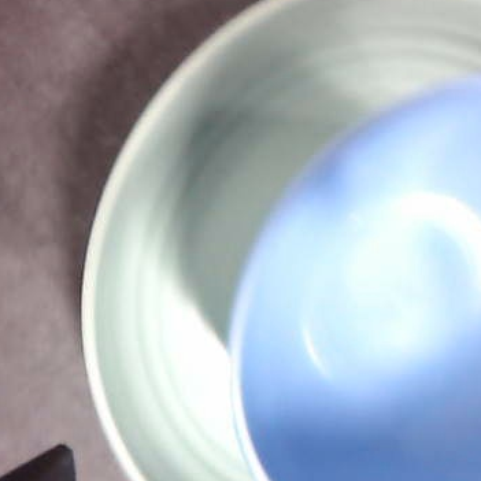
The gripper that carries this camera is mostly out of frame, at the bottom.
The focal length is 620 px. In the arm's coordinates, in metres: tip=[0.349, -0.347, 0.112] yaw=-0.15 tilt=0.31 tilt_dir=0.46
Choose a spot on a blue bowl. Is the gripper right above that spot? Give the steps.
Blue bowl: pixel (476, 281)
Going straight down, the gripper lands at: (258, 385)
Gap right in the image: about 0.083 m
Gap up in the image: about 0.022 m
Image right, in the arm's axes = (cos(yaw), sin(yaw)) = (cos(-0.15), sin(-0.15)) = (0.989, -0.149)
Image up, in the arm's axes = (-sin(yaw), cos(yaw)) = (0.149, 0.989)
Move = gap right * image right + gap up * image up = 0.083 * (0.989, -0.149) + 0.022 * (0.149, 0.989) = (0.085, 0.009) m
Target = tip + move = (0.349, -0.347) + (0.085, 0.009) = (0.434, -0.338) m
Length of the move = sqrt(0.085^2 + 0.009^2) = 0.085 m
Lined up (within 0.02 m)? 0.085 >= 0.02, so no
